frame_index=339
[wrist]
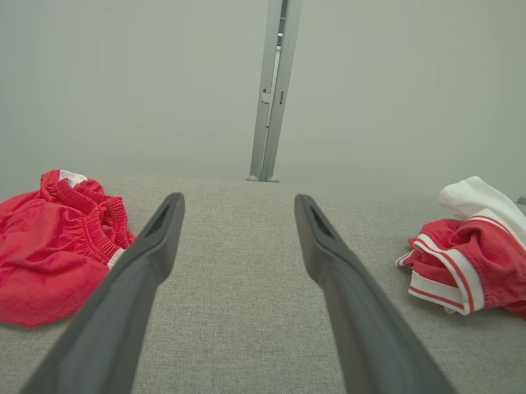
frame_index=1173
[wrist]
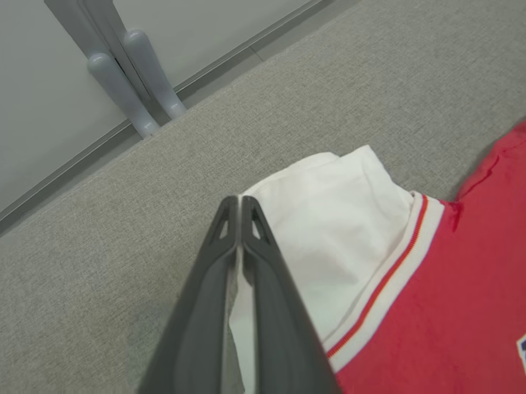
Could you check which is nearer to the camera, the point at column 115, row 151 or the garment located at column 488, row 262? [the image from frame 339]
the garment located at column 488, row 262
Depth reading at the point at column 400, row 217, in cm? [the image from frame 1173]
17.3 cm
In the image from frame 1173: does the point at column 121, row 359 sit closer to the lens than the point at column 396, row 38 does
yep
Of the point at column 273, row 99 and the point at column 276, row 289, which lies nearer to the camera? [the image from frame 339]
the point at column 276, row 289
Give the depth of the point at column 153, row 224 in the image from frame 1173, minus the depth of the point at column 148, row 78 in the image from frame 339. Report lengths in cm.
-48.8 cm
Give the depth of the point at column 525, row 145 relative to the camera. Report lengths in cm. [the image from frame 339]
93.4 cm
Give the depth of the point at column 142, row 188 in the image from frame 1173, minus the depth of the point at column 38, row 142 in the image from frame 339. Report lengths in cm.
-50.4 cm
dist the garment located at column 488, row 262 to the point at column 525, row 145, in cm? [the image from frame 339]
98.6 cm
